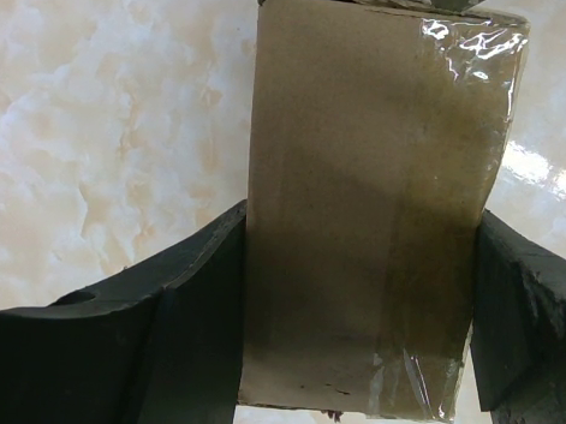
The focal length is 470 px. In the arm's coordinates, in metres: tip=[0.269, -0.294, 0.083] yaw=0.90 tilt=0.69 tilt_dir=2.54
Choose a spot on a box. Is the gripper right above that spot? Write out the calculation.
Box: pixel (385, 95)
Spot straight below the gripper: (357, 211)
Gap right in the image ≈ 0.009 m
Gap up in the image ≈ 0.038 m
Image right, in the arm's axes = (cos(yaw), sin(yaw)) = (cos(0.90), sin(0.90)) = (0.622, 0.783)
Image up, in the arm's axes = (-sin(yaw), cos(yaw)) = (-0.783, 0.622)
Move = gap right × image right + gap up × image up = 0.009 × (0.622, 0.783) + 0.038 × (-0.783, 0.622) = (-0.024, 0.031) m
Goal = tip + move = (0.269, -0.294) + (-0.024, 0.031) = (0.245, -0.263) m
Distance to move = √((-0.024)² + 0.031²) = 0.039 m
Lined up (within 0.02 m)? 0.039 ≥ 0.02, so no
